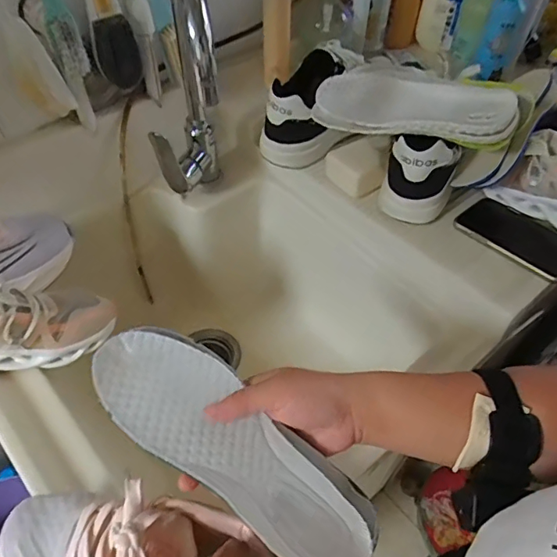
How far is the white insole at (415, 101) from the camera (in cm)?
56.9
